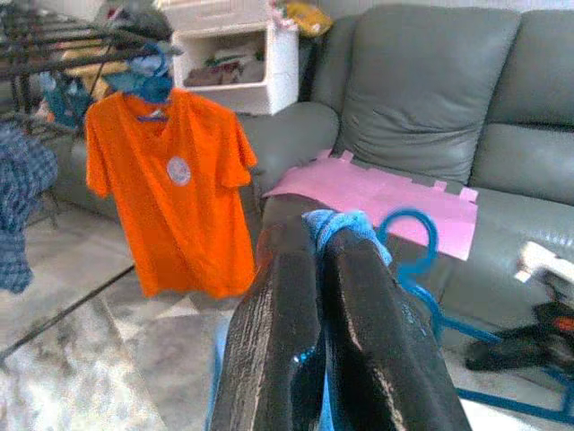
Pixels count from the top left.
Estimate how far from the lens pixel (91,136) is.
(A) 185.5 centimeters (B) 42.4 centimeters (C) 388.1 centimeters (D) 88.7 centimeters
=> (D)
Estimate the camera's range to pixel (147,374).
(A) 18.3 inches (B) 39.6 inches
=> (B)
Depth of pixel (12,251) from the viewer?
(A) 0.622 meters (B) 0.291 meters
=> (A)
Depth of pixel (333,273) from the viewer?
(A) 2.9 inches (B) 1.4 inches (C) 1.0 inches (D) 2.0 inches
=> (A)
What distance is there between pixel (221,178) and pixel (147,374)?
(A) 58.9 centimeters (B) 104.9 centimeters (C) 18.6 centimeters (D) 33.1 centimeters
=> (A)
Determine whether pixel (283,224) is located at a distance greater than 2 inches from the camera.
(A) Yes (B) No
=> (A)
